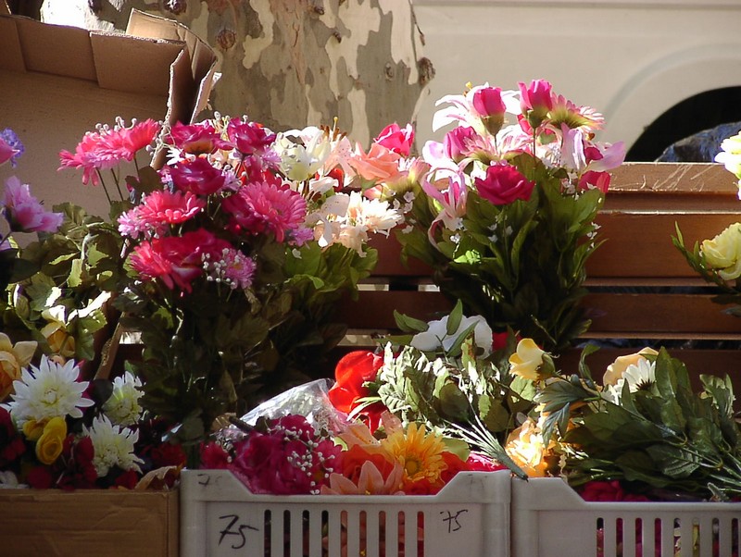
Which is further into the scene, the white chrysanthemum near <48, 392> or the corrugated cardboard flap near <185, 65>? the corrugated cardboard flap
I'm wondering whether the white chrysanthemum near <48, 392> is less wide than 0.2 m. Yes or no? yes
real length of the pink gerbera daisy near <159, 213>? Roughly is fine. 0.1 m
Please give distance of the pink gerbera daisy near <159, 213> from the white chrysanthemum near <48, 392>. Roughly is fine. 0.2 m
